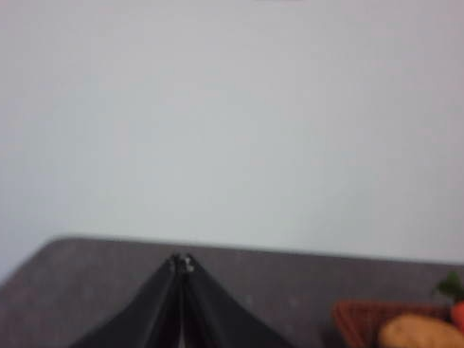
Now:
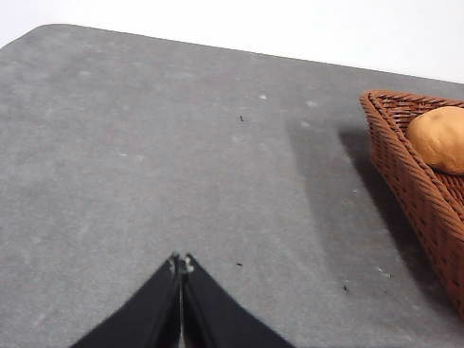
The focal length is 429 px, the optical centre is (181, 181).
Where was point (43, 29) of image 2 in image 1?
[51, 244]
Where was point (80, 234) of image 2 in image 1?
out of view
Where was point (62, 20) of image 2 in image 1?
[69, 233]
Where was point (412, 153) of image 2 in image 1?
out of view
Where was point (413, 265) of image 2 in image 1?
out of view
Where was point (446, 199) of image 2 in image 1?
out of view
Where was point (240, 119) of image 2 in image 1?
hidden
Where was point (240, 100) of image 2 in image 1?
hidden
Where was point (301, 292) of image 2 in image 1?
out of view
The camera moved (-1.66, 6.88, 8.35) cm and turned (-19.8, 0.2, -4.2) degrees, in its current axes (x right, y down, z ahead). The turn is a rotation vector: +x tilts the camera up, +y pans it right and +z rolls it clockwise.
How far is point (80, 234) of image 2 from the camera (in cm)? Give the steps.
In image 1: out of view, so can't triangulate
Depth ≈ 30.5 cm
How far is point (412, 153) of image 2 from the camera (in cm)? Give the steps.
In image 1: out of view, so can't triangulate
Depth ≈ 33.7 cm
